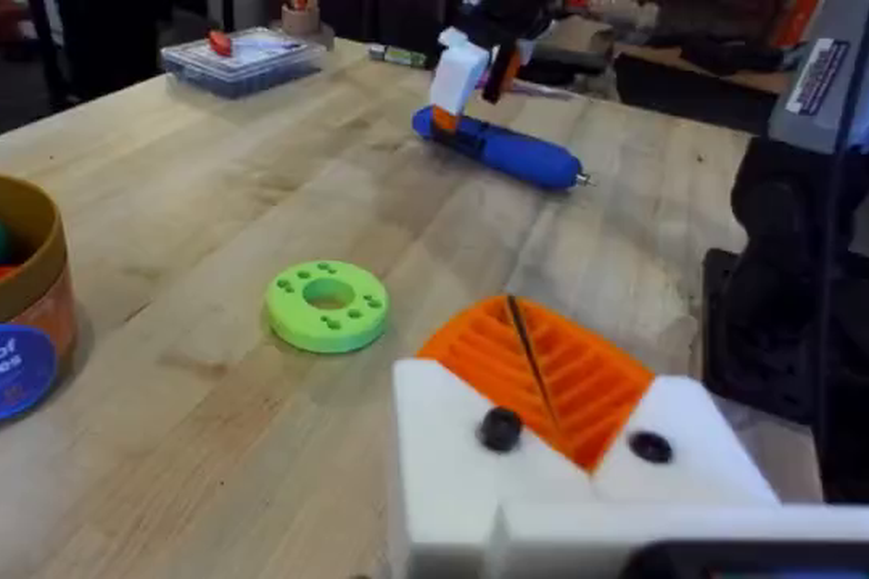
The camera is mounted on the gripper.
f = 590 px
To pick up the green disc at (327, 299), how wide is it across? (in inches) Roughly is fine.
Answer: Around 3 in.
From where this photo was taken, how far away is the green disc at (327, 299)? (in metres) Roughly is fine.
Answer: Around 0.44 m.
